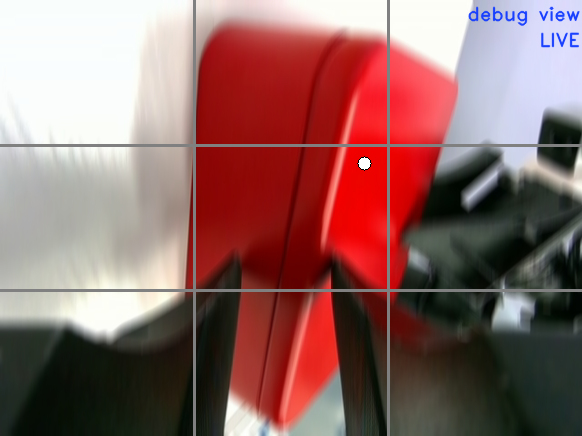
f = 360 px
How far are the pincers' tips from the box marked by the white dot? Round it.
about 2 inches

